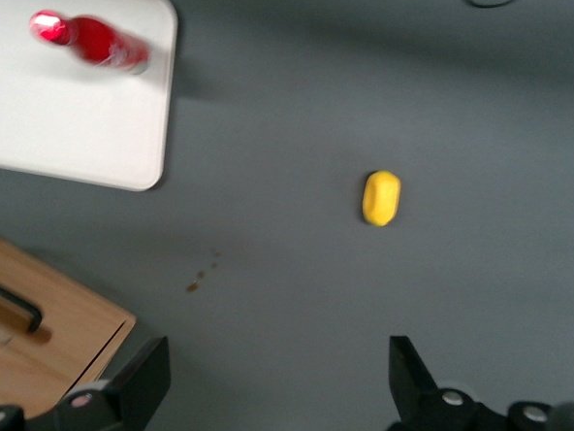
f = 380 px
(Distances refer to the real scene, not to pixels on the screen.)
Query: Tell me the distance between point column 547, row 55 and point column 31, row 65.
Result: 72.7 cm.
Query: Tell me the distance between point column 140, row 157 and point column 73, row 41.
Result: 20.3 cm.
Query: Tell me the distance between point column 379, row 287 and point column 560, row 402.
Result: 44.0 cm.
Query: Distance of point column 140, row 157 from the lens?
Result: 55.5 cm.
